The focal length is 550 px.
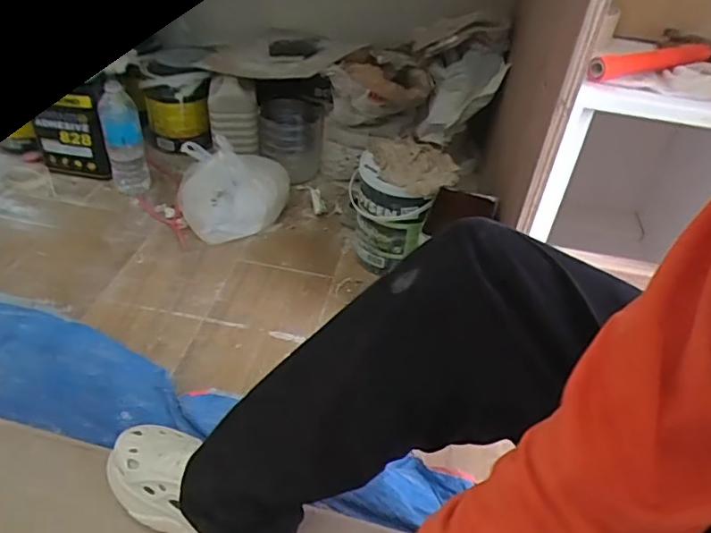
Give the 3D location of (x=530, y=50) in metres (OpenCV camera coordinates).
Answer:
(0.360, -0.445, 1.137)

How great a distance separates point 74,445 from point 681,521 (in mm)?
732

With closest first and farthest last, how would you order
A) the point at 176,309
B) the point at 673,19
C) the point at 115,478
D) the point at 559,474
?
the point at 559,474, the point at 115,478, the point at 673,19, the point at 176,309

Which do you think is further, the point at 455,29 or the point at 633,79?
the point at 455,29

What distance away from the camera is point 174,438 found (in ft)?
2.311

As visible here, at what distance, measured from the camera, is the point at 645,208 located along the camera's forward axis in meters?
1.286

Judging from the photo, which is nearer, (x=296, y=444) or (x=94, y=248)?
(x=296, y=444)

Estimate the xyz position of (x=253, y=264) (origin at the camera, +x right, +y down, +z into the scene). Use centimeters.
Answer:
(-20.9, -0.5, 112.4)

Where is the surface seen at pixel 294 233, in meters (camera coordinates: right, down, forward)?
(-0.135, -0.072, 1.218)

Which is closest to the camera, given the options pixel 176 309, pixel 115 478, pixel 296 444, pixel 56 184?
pixel 296 444

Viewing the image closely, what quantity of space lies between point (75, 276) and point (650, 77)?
1035 mm

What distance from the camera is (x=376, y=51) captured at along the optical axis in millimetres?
1274

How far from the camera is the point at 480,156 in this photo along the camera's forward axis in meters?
1.379

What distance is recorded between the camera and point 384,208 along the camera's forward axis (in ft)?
3.317

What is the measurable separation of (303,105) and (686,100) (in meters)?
0.939

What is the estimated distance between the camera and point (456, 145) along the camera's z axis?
4.310 feet

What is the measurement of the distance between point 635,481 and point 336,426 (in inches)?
12.20

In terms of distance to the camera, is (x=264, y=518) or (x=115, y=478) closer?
(x=264, y=518)

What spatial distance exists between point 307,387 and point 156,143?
1101mm

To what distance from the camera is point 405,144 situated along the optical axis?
1.063 m

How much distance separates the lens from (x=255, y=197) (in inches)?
49.30

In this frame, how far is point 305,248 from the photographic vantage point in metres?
1.181

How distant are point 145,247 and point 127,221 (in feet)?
0.407
